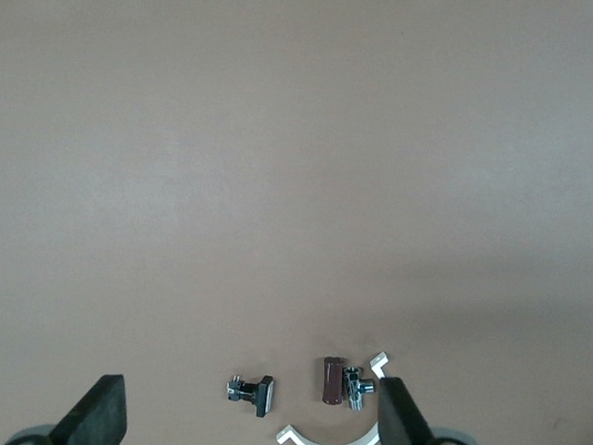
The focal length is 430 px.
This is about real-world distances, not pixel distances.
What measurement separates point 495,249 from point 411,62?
29.1cm

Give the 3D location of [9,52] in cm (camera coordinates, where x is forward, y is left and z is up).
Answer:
(62.1, 42.3, 25.0)

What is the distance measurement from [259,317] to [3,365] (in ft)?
1.305

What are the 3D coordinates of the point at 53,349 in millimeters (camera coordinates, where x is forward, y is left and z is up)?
(623, 366, -191)

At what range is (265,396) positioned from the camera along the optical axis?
59.7 cm

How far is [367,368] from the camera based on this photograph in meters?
0.624

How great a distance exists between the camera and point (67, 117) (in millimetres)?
621

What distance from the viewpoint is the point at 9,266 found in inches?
24.50

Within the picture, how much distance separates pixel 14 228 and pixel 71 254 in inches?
3.75

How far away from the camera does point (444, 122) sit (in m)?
0.622

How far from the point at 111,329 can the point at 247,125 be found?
0.361 meters

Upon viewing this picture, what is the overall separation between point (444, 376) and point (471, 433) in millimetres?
93

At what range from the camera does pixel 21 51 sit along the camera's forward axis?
0.621 m

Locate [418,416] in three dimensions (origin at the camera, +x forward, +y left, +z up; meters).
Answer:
(0.123, -0.035, -0.056)

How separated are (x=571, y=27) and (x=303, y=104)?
38.7cm

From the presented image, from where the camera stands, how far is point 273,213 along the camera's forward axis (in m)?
0.623

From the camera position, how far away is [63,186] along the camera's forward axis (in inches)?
24.48

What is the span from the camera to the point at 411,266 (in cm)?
62.3
